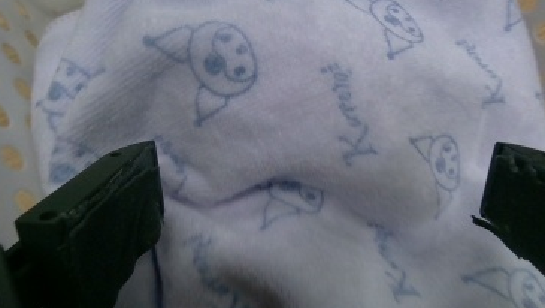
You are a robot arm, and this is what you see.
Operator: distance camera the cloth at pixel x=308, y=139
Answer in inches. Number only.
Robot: 3.5
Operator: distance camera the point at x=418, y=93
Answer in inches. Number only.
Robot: 3.8
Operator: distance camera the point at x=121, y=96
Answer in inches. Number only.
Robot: 3.7
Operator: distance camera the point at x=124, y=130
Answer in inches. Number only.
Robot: 3.7
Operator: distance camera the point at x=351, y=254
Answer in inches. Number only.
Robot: 3.7
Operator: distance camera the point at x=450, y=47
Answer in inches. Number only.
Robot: 4.1
